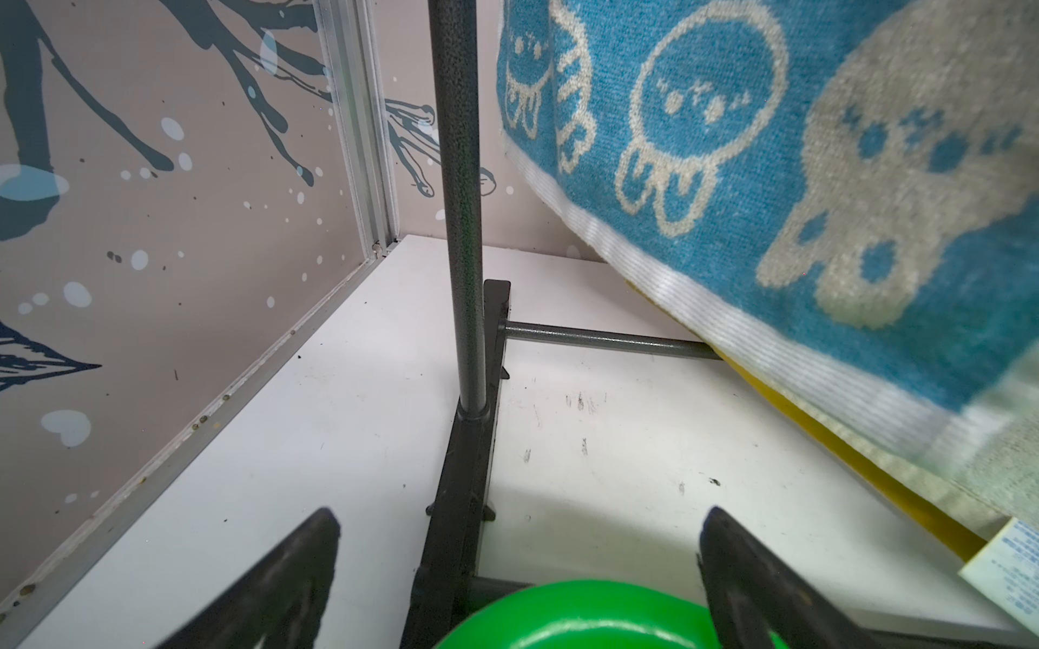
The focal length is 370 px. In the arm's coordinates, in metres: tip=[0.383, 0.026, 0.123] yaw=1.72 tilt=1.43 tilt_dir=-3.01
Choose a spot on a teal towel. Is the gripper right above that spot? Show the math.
Teal towel: at (786, 167)
Going straight down, the gripper lands: below the image
Error right in the image ≈ 0.096 m
Error up in the image ≈ 0.091 m
Image right, in the arm's axes = (cos(yaw), sin(yaw)) = (cos(1.72), sin(1.72)) = (-0.149, 0.989)
Image up, in the arm's axes = (-sin(yaw), cos(yaw)) = (-0.989, -0.149)
Move = error right · image right + error up · image up = 0.096 · (-0.149, 0.989) + 0.091 · (-0.989, -0.149) = (-0.104, 0.081) m
New position = tip + move = (0.383, 0.026) + (-0.104, 0.081) = (0.279, 0.107) m
Length of the move = √((-0.104)² + 0.081²) = 0.132 m
Lined up (within 0.02 m)? 0.132 ≥ 0.02, so no
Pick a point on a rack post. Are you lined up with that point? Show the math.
Rack post: at (459, 197)
Going straight down, the gripper lands: below the image
Error right in the image ≈ -0.027 m
Error up in the image ≈ 0.105 m
Image right, in the arm's axes = (cos(yaw), sin(yaw)) = (cos(1.72), sin(1.72)) = (-0.149, 0.989)
Image up, in the arm's axes = (-sin(yaw), cos(yaw)) = (-0.989, -0.149)
Move = error right · image right + error up · image up = -0.027 · (-0.149, 0.989) + 0.105 · (-0.989, -0.149) = (-0.100, -0.042) m
New position = tip + move = (0.383, 0.026) + (-0.100, -0.042) = (0.283, -0.016) m
Length of the move = √((-0.100)² + (-0.042)²) = 0.108 m
Lined up (within 0.02 m)? 0.108 ≥ 0.02, so no
